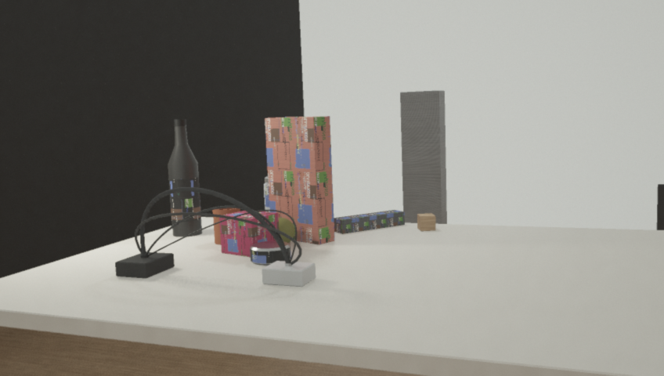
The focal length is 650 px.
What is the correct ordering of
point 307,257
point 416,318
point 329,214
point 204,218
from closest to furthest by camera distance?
point 416,318 → point 307,257 → point 329,214 → point 204,218

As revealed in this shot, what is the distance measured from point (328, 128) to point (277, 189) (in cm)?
20.6

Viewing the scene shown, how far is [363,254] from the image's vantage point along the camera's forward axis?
1.383 meters

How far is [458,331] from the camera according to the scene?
895mm

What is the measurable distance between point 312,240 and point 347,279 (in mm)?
335

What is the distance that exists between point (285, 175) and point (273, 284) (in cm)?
43.6

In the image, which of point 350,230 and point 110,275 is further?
point 350,230

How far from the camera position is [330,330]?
91.9 cm

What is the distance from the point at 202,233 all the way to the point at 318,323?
81.8 cm

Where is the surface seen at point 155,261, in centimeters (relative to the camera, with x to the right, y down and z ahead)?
(-35.0, 14.5, 128.0)

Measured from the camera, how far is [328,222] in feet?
4.988

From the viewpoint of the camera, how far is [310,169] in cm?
149.2

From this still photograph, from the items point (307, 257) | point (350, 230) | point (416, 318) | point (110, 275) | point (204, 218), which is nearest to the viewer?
point (416, 318)

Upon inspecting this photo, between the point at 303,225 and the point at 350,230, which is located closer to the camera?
the point at 303,225

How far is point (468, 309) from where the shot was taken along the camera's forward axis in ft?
3.243

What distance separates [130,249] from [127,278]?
0.940ft

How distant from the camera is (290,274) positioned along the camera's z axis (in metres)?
1.156

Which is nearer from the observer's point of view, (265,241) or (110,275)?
(110,275)

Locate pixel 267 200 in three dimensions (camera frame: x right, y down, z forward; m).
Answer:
(-0.180, 0.034, 1.796)

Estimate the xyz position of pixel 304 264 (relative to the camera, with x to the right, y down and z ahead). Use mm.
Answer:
(-50, 141, 1193)

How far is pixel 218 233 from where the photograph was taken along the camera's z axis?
1.546m

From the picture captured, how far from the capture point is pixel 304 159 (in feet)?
4.924

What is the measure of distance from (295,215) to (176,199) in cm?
33.1
